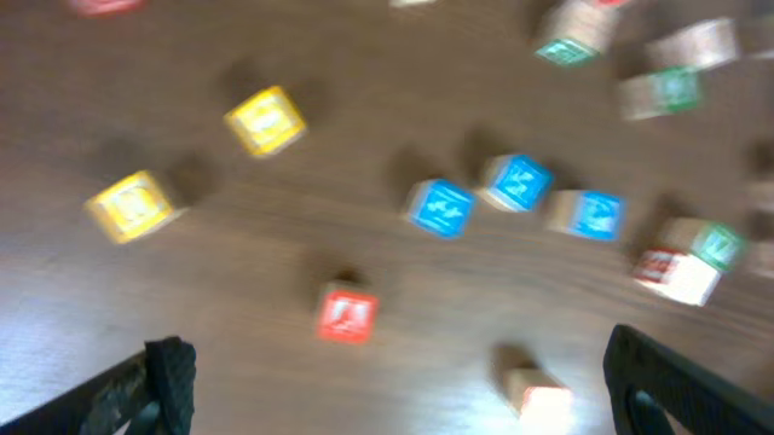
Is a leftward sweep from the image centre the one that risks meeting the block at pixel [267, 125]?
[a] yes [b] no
[a]
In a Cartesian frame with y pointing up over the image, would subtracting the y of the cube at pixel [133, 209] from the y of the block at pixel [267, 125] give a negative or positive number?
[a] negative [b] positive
[b]
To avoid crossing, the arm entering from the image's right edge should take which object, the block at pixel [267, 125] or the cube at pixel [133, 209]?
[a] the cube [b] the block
[b]
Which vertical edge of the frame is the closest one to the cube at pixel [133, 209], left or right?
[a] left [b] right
[a]
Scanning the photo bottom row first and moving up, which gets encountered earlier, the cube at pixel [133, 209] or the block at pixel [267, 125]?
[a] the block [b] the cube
[b]
